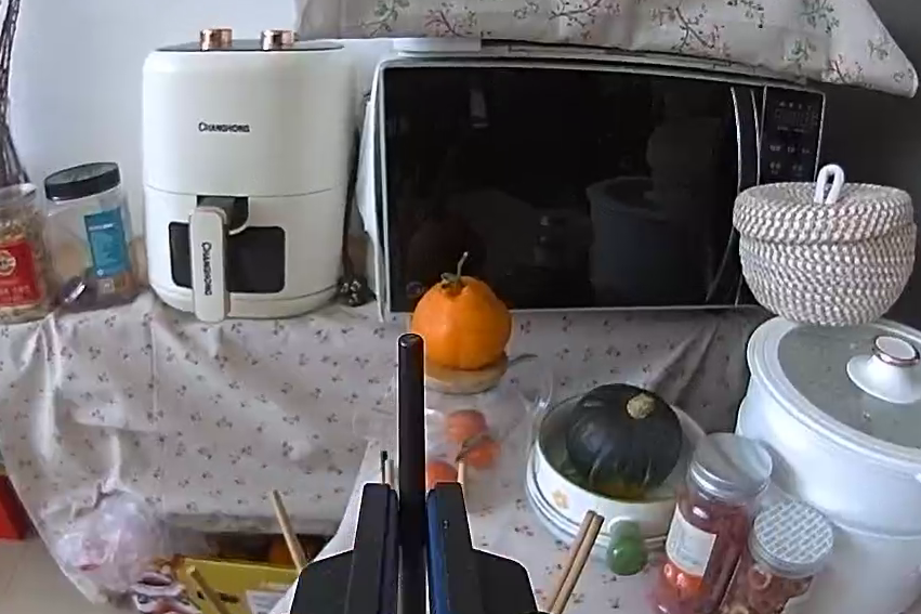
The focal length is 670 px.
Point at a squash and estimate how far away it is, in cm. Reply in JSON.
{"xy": [625, 433], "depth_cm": 50.3}
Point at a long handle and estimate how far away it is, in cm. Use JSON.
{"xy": [209, 219], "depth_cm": 59.5}
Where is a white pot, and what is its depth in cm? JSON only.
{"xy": [883, 429], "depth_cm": 36.4}
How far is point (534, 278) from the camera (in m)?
0.644
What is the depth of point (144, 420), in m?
0.702
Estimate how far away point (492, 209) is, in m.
0.605
